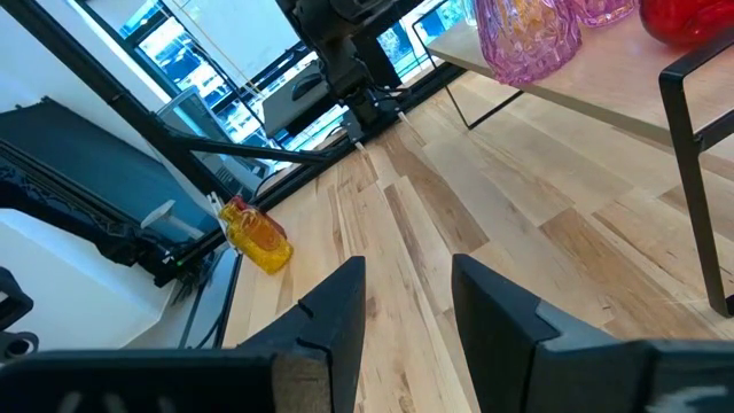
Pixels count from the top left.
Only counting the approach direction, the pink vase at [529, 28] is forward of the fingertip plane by 20.1 cm.
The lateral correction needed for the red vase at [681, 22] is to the right.
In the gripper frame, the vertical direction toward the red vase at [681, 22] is up.
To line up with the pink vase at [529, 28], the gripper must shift right.
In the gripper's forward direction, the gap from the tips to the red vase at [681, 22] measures 12.3 cm.
